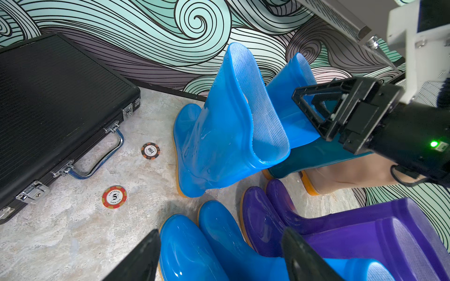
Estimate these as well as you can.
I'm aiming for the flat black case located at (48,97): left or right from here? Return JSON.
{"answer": "left"}
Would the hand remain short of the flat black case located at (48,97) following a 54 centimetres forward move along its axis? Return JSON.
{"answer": false}
